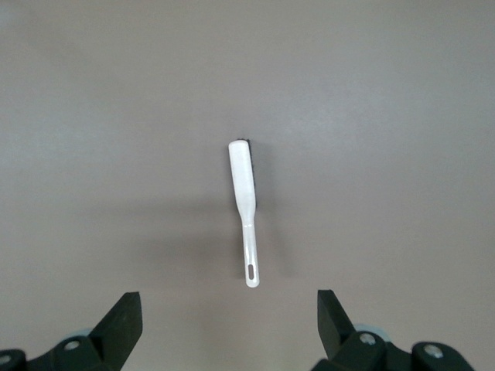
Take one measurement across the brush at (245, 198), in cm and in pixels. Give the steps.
Real size: about 28.9 cm
Edge pixels: (238, 140), (256, 287)
Size in pixels = sqrt((256 - 238)^2 + (287 - 140)^2) = 148 px
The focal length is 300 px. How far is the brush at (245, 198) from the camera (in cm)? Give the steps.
Distance = focal length * real size / size in pixels = 300 * 28.9 / 148 = 58.6 cm
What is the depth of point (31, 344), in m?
0.700
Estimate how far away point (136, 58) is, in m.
0.607
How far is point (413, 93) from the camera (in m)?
0.571
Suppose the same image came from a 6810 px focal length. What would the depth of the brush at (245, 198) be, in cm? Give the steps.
Distance = focal length * real size / size in pixels = 6810 * 28.9 / 148 = 1329.8 cm
